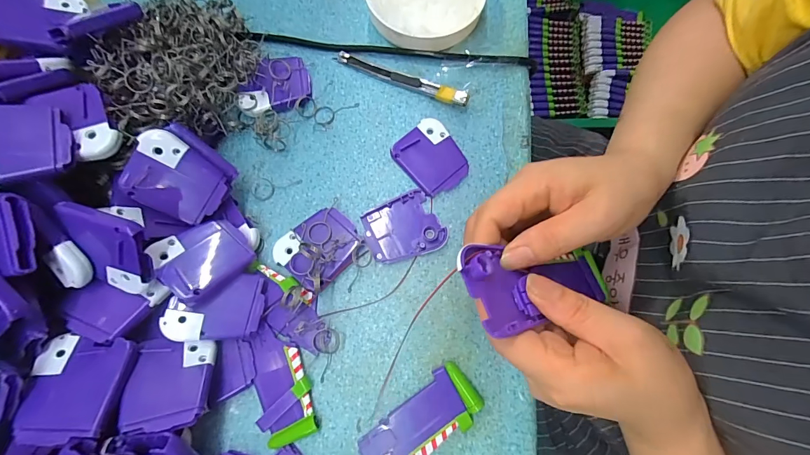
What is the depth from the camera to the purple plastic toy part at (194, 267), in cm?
27.3
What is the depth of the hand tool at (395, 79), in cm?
33.7
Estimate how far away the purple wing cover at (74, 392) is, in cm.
22.9
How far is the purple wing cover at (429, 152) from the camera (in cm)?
32.5
